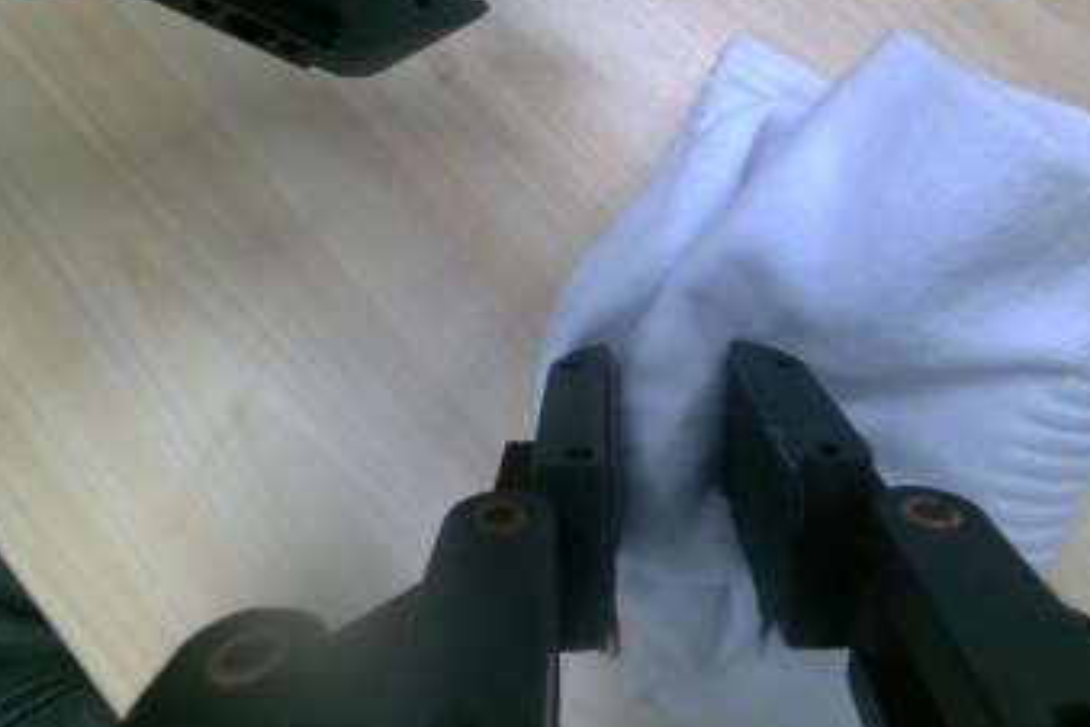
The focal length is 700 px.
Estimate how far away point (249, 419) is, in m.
0.148
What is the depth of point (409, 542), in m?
0.141
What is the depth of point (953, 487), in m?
0.088
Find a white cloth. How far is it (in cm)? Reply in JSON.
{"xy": [901, 223], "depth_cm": 7.9}
